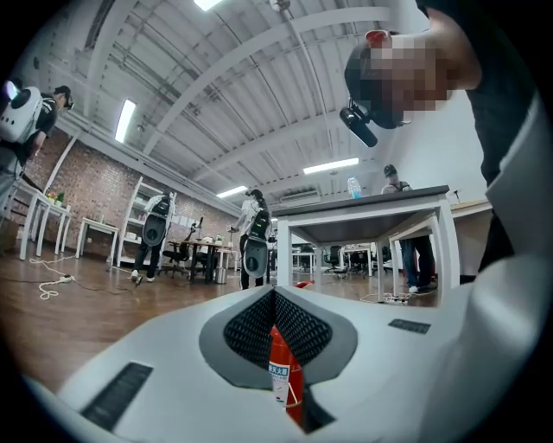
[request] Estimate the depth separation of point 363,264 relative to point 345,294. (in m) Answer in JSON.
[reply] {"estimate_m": 2.14}
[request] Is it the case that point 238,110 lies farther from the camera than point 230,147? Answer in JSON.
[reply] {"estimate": false}
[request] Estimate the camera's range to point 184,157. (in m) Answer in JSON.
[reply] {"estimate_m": 2.87}
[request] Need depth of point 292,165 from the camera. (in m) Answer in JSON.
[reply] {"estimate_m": 3.39}
